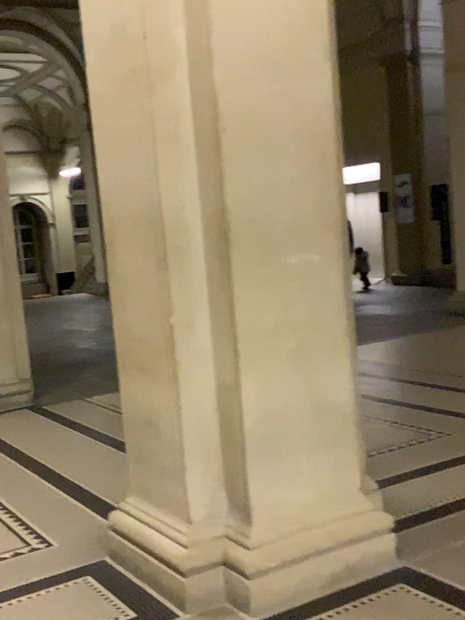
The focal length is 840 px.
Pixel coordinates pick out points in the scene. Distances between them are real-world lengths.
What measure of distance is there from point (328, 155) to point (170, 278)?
79 centimetres

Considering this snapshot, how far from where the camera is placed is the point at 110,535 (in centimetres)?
389

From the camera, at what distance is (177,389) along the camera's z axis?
126 inches

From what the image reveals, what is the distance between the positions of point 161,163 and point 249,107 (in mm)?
383

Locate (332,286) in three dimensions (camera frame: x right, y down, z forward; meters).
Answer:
(0.39, -0.09, 3.30)

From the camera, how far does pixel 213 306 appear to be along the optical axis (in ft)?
10.4

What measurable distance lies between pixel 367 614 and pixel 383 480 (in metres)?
1.46

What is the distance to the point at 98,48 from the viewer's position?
3.25 metres

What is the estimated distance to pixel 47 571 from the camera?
3554 millimetres

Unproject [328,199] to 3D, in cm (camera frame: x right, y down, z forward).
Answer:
(38, -43, 329)

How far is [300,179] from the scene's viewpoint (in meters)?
3.20

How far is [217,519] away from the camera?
3253mm

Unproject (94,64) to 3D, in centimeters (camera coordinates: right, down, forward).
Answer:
(-54, -96, 327)

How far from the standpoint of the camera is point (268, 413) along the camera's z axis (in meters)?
3.17

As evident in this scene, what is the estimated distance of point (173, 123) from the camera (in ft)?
10.2
